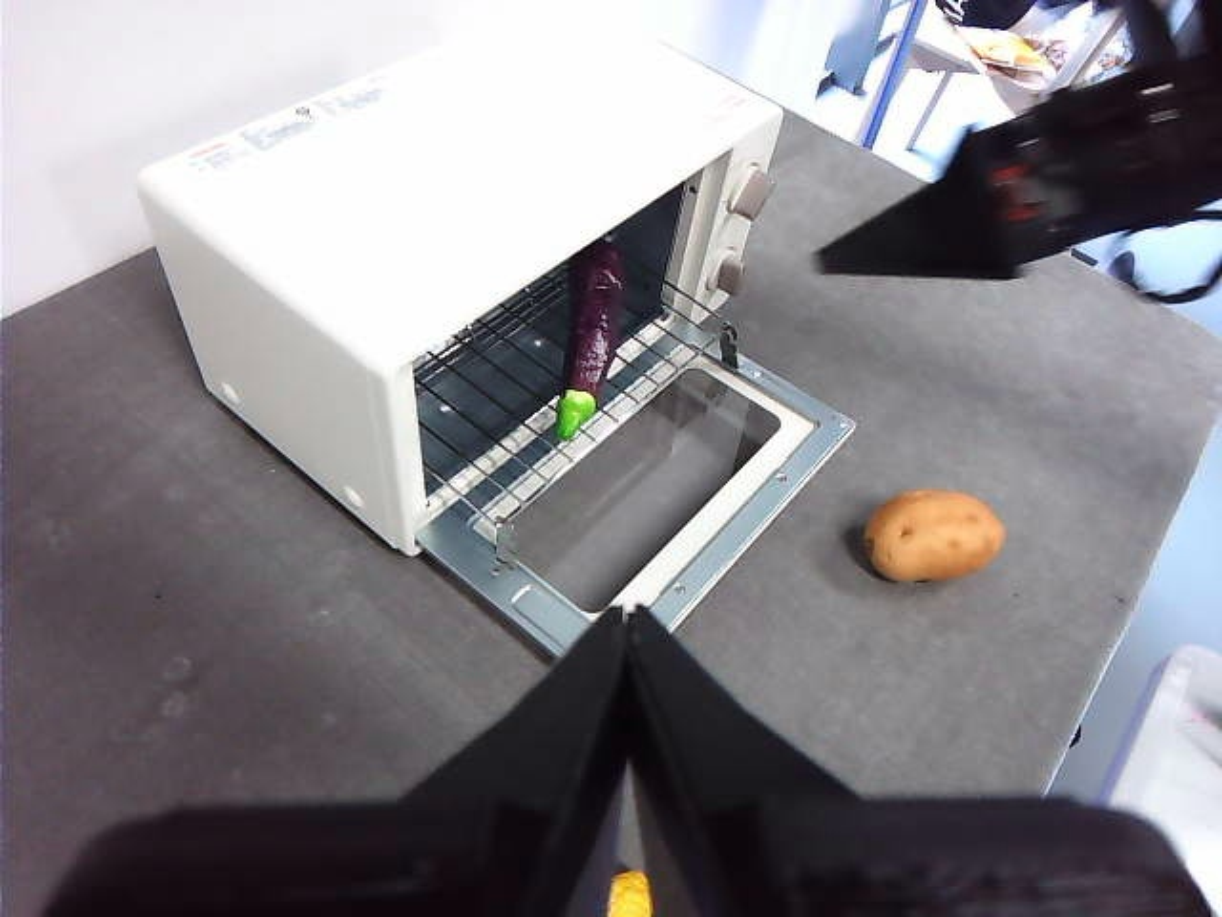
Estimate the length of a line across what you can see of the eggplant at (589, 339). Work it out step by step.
Real size ≈ 3.2 cm
Endpoints: (569, 338), (616, 341)
Size in pixels = √((616 - 569)² + (341 - 338)²) = 47 px
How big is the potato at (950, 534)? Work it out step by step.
Real size ≈ 9.2 cm
Endpoints: (865, 534), (1005, 534)
Size in pixels = 1005 - 865 = 140 px
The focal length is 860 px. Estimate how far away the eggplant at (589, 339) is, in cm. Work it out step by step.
Distance from the camera = focal length · real size / size in pixels = 860 · 3.2 / 47 = 58.6 cm
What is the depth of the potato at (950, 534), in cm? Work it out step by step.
Distance from the camera = focal length · real size / size in pixels = 860 · 9.2 / 140 = 56.5 cm
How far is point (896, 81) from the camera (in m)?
1.30
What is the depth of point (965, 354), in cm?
77.6
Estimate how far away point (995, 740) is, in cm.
55.2
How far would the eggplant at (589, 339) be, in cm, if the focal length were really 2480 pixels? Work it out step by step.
Distance from the camera = focal length · real size / size in pixels = 2480 · 3.2 / 47 = 168.9 cm
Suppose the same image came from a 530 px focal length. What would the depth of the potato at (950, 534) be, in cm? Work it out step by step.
Distance from the camera = focal length · real size / size in pixels = 530 · 9.2 / 140 = 34.8 cm
